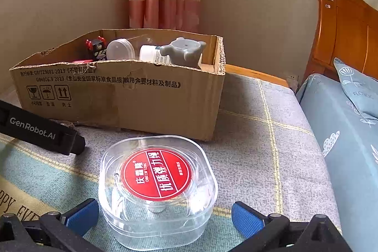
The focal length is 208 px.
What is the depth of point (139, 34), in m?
0.37
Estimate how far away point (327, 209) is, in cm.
15.2
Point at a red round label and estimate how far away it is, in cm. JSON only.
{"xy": [157, 188], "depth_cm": 11.3}
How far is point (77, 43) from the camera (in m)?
0.31
